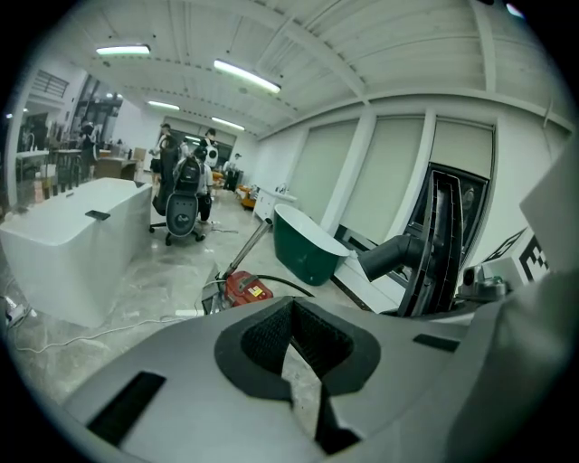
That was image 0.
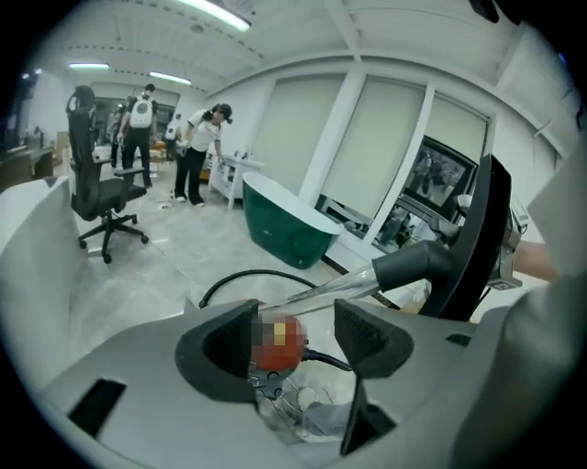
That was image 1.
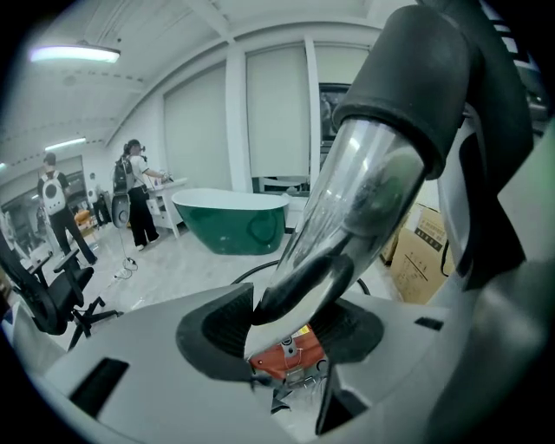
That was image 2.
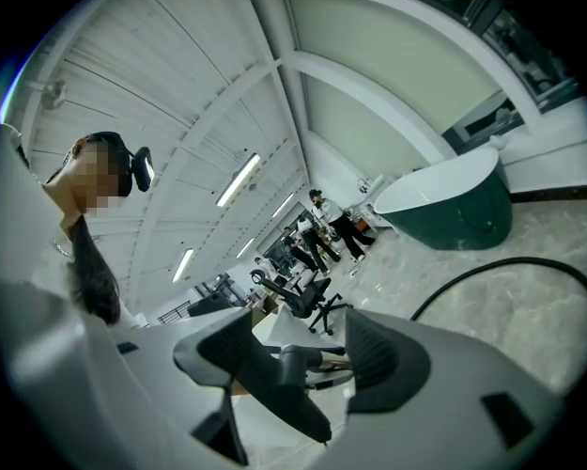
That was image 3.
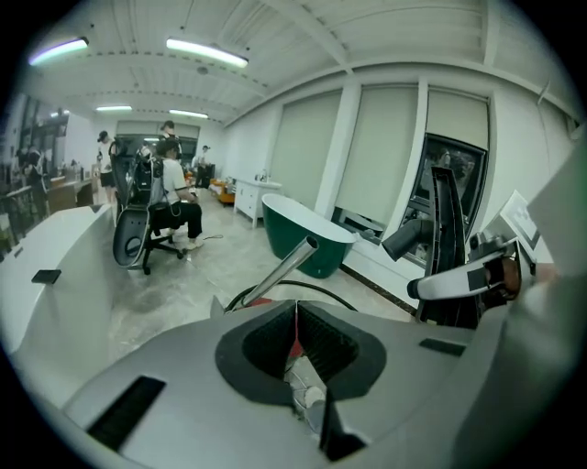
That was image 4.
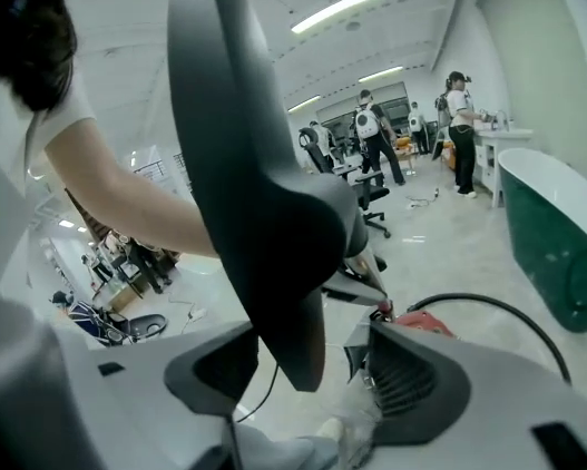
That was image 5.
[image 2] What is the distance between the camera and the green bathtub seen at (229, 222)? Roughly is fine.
Roughly 1.1 m from the viewpoint.
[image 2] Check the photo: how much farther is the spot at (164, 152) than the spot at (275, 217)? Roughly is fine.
Approximately 0.6 m.
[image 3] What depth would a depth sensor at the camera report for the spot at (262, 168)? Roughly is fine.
Roughly 3.1 m.
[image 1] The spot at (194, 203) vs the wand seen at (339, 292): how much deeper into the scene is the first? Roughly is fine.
by 1.6 m
